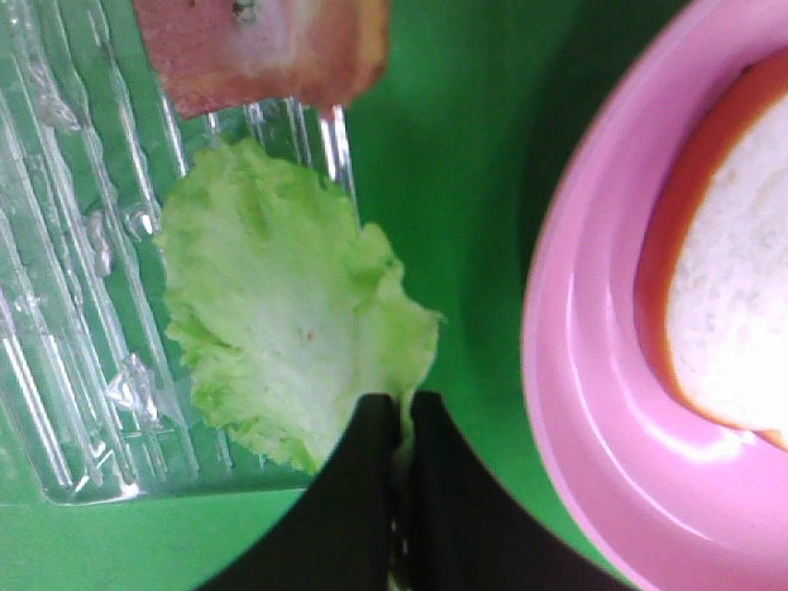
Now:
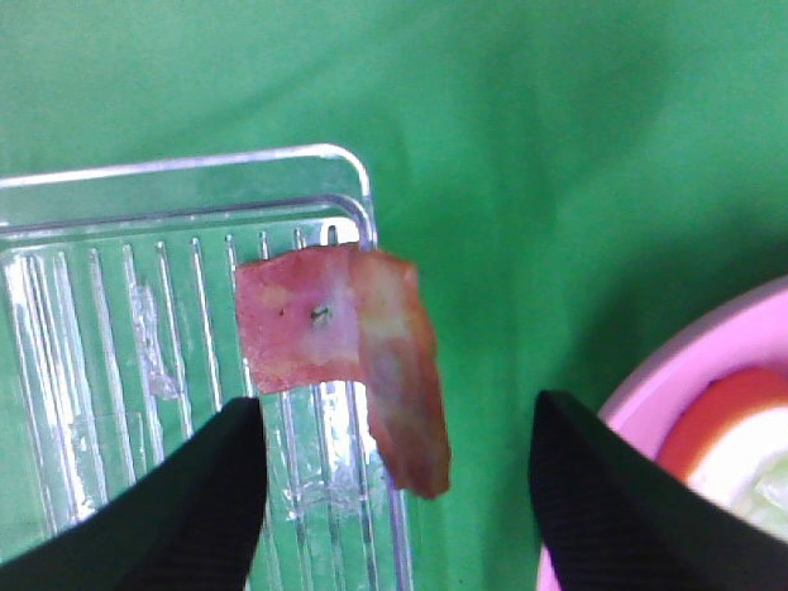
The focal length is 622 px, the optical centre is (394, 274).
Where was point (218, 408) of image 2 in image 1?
[132, 143]
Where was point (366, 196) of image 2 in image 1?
out of view
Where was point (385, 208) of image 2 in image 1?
out of view
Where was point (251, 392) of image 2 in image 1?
[171, 120]
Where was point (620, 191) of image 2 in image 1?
out of view
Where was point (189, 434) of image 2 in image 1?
[103, 178]
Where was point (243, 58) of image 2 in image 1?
out of view
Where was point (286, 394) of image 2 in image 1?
[214, 118]
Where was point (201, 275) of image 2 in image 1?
out of view
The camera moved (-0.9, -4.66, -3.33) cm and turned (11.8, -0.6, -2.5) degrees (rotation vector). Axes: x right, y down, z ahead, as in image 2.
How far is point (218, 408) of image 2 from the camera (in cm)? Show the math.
Same point in image 1: (132, 143)
Lens distortion: small
Without the rotation = (132, 143) rotated by (-11.8, 0.6, 2.5) degrees = (149, 262)
Parallax in y = 262 − 408 = -146 px
Pixels from centre = 262 − 274 = -12 px
Depth = (focal length × move down − pixels from centre × move ahead) ÷ parallax = (622 × (-4.66) − (-12) × (-3.33)) ÷ (-146) = (-2898.52 − 39.96) ÷ (-146) = -2938.48 ÷ (-146) = 20.1 cm
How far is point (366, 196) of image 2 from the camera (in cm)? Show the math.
Same point in image 1: out of view, so can't triangulate
Depth ≈ 19.0 cm
